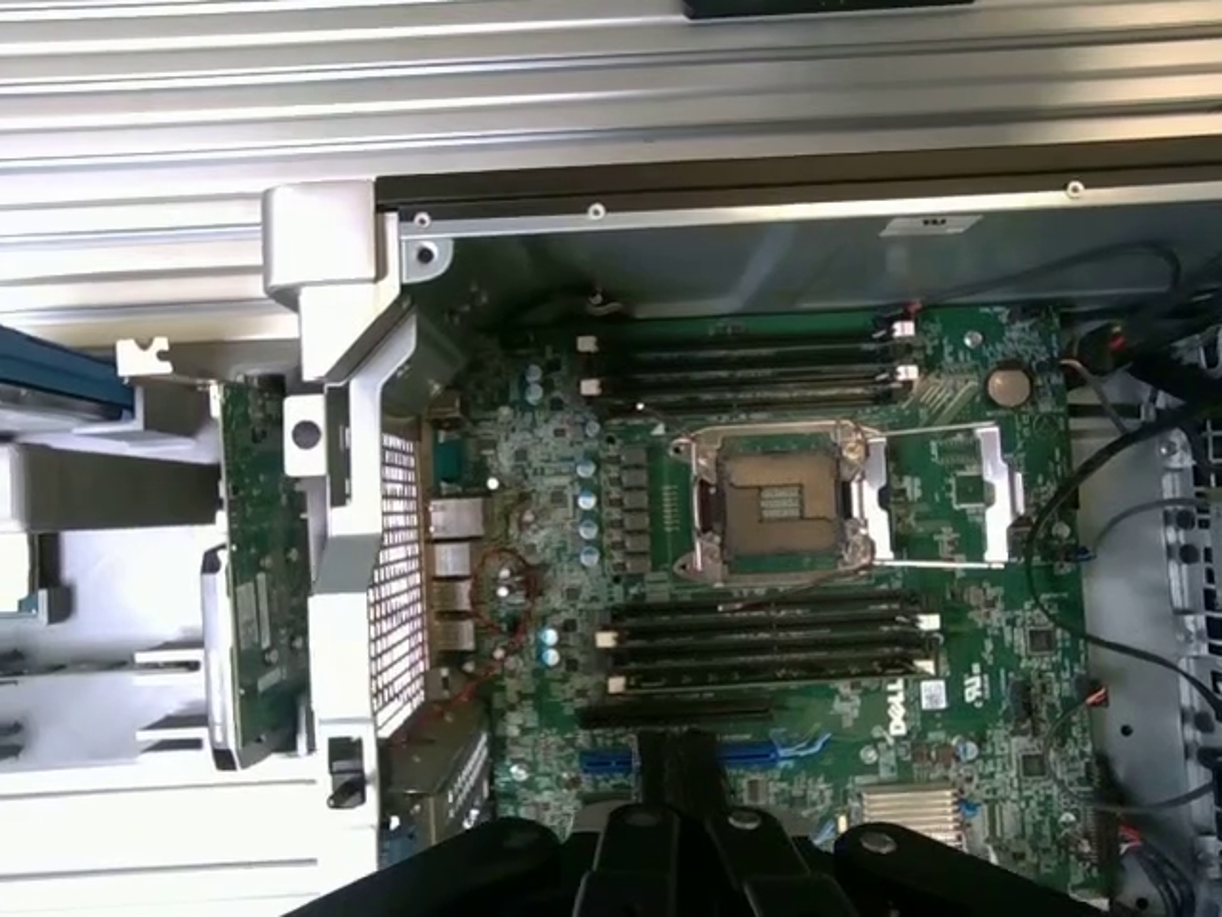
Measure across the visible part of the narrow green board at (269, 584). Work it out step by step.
Real size ≈ 16.2 cm
Edge pixels: (255, 379), (281, 751)
Size in the image = √((281 − 255)² + (751 − 379)²) = 373 px
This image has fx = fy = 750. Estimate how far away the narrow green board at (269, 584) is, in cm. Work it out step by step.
Distance from the camera = focal length × real size / size in the image = 750 × 16.2 / 373 = 32.6 cm
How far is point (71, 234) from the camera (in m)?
0.39
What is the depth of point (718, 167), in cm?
21.5
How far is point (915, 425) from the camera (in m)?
0.36
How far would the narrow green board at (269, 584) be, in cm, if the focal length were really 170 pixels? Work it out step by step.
Distance from the camera = focal length × real size / size in the image = 170 × 16.2 / 373 = 7.4 cm
